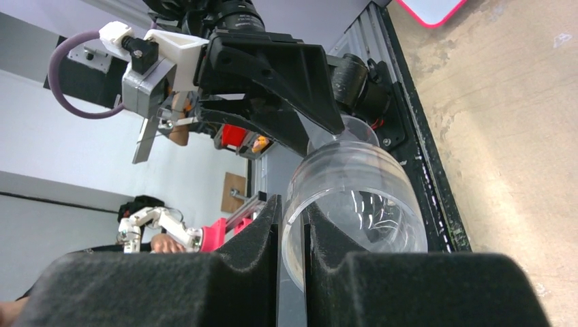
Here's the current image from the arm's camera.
**Estimate the camera's range to the spot at pixel (x=22, y=177). (in cm)**
Roughly 215.5 cm.

**Depth reading at the spot at pixel (x=431, y=175) in cm?**
Roughly 43.6 cm.

**Determine whether the spot at pixel (x=164, y=204) is positioned farther from the camera than the spot at pixel (x=272, y=88). Return a boolean.**
True

**Between the spot at pixel (x=43, y=169) and the spot at pixel (x=183, y=28), what's closest to the camera?**
The spot at pixel (x=183, y=28).

**the depth at the spot at pixel (x=258, y=97) in cm?**
Roughly 29.8 cm.

